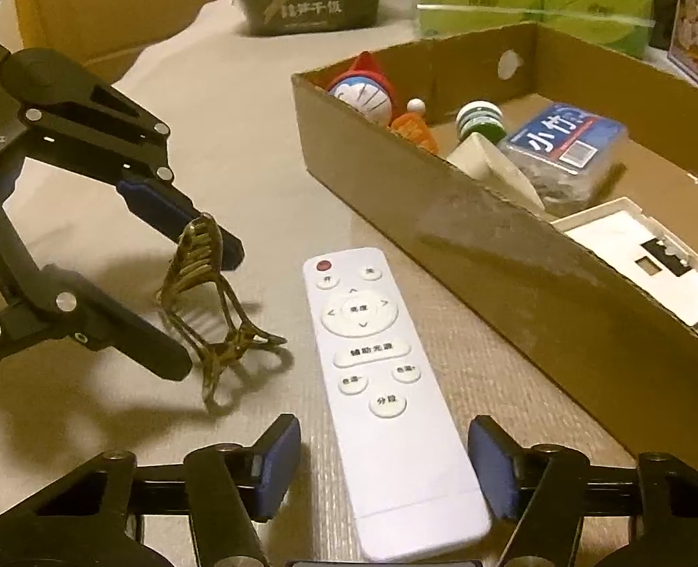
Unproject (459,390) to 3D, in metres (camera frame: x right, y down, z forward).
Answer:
(0.041, 0.040, 0.181)

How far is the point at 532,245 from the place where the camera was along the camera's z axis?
6.03 inches

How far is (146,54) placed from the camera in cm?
61.5

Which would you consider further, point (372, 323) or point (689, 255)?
point (689, 255)

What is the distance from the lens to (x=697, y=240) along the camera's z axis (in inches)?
9.01

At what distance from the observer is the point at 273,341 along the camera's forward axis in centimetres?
19.4

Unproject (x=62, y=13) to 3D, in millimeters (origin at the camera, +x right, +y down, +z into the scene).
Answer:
(-1137, -1062, 1502)

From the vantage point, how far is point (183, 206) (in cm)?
18.9

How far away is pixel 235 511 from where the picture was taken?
0.234 ft

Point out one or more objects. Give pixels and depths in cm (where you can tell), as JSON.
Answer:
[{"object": "remote", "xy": [385, 392], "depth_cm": 16.3}, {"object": "counter", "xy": [226, 113], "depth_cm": 38.9}, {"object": "hair clip", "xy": [209, 306]}]

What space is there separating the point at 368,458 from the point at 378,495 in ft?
0.044

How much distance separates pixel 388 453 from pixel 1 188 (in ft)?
0.555

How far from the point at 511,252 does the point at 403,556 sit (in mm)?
104

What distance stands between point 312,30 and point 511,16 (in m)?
0.243

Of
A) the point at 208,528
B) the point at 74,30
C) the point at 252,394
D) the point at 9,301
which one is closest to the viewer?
the point at 208,528

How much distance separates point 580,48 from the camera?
1.008 ft

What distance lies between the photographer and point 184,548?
0.453 feet

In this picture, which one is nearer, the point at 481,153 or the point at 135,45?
the point at 481,153
